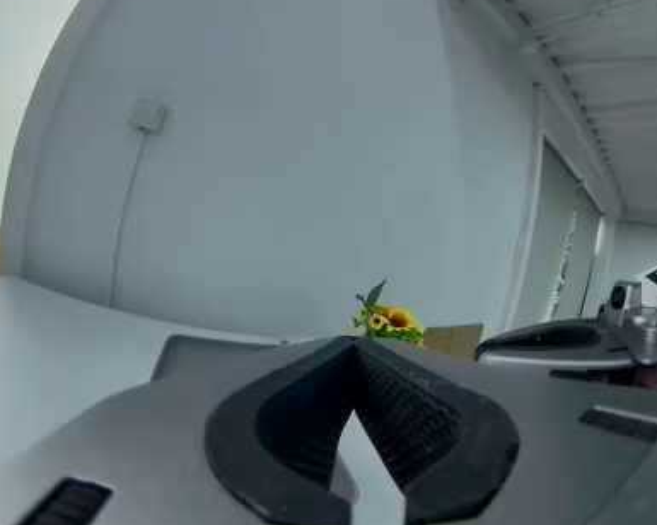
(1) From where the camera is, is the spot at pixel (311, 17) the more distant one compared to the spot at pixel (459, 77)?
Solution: No
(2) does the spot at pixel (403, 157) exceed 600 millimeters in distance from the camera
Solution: Yes
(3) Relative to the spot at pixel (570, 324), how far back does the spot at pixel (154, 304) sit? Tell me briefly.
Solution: The gap is 513 millimeters.
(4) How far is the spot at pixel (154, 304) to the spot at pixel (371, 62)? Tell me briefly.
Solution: Estimated: 1049 millimeters.
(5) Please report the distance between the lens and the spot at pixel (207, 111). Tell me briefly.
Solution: Close to 591 millimeters.
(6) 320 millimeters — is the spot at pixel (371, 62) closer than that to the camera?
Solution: No
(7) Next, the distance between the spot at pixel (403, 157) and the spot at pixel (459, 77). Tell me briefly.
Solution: Looks like 565 millimeters.
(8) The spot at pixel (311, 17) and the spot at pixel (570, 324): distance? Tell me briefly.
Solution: Somewhere around 992 millimeters.
